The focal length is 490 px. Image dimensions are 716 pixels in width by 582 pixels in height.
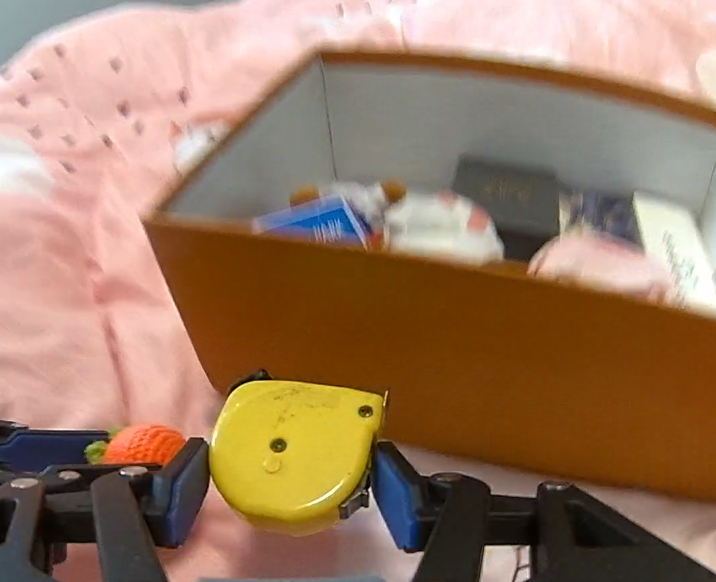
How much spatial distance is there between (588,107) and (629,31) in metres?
0.204

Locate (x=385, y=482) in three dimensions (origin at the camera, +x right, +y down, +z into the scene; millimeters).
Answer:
(7, 46, 116)

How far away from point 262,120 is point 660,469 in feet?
0.903

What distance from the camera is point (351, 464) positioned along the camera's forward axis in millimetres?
135

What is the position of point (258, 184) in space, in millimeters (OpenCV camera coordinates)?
(-56, -62, 284)

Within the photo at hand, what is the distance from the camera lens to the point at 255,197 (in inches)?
11.10

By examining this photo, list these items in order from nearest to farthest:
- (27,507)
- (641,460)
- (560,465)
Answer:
(27,507) → (641,460) → (560,465)

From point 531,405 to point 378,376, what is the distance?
0.065m

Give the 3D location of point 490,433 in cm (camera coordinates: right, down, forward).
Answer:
(6.0, 6.2, 21.3)

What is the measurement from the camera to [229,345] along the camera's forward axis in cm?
22.7

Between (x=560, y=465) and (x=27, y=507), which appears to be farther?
(x=560, y=465)

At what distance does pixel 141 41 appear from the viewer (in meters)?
0.502

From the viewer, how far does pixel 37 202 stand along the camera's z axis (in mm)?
305

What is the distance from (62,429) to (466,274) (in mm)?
185

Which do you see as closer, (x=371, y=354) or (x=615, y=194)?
(x=371, y=354)

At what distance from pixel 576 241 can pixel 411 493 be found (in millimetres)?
216

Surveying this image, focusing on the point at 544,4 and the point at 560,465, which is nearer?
the point at 560,465

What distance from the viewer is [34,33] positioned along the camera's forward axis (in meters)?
1.067

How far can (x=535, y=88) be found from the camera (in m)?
0.307

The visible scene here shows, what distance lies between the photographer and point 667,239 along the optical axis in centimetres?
29.1

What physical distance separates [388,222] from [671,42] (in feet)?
1.322

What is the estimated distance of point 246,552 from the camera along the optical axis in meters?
0.205

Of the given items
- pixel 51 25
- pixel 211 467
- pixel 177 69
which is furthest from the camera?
pixel 51 25
